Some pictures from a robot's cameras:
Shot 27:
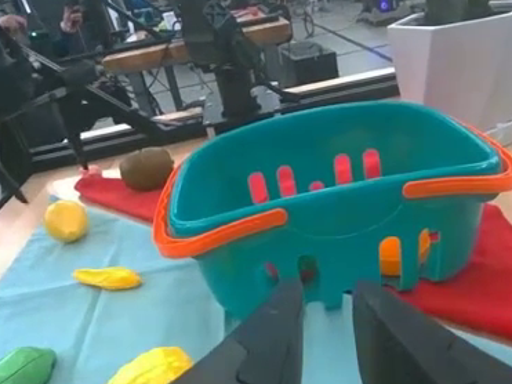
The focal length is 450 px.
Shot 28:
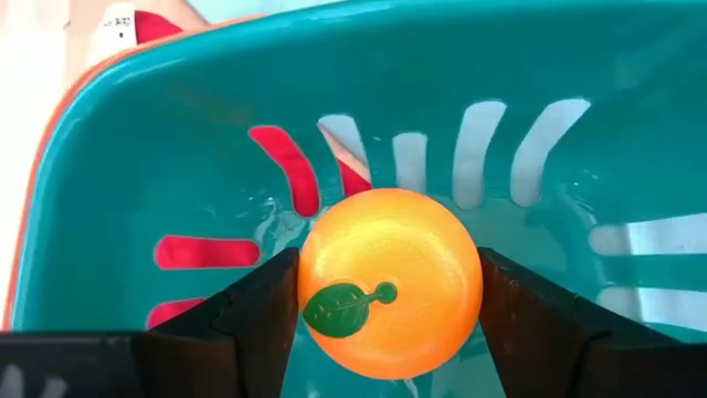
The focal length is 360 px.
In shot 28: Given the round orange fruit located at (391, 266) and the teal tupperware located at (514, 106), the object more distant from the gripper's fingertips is the teal tupperware.
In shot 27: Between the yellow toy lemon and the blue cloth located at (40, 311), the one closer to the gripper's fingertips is the blue cloth.
